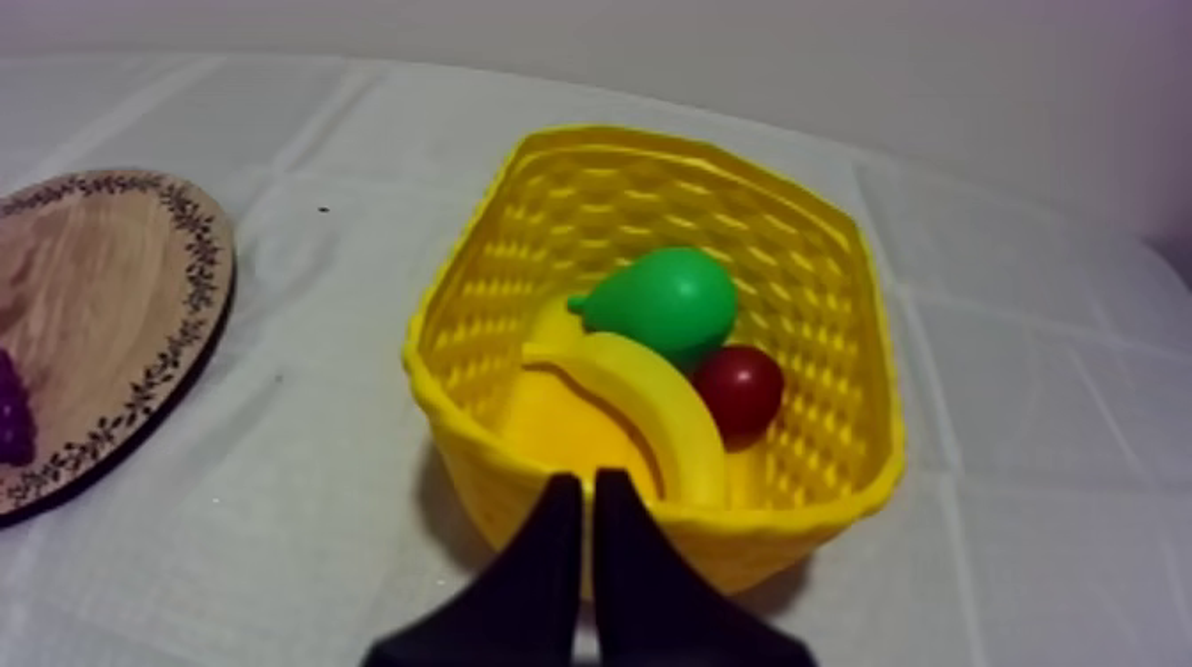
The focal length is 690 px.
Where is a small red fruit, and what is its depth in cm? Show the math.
Position in the image: (738, 376)
Opposite edges: (721, 350), (765, 427)
Size in pixels = sqrt((765 - 721)^2 + (427 - 350)^2) = 89 px
True size ≈ 4.3 cm
Distance from the camera = focal length * true size / size in pixels = 690 * 4.3 / 89 = 33.3 cm
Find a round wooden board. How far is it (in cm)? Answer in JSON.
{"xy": [117, 256], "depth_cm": 34.9}
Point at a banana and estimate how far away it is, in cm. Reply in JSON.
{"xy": [614, 366], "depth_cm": 32.8}
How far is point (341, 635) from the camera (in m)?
0.236
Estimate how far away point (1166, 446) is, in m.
0.407
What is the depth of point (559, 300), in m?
0.378
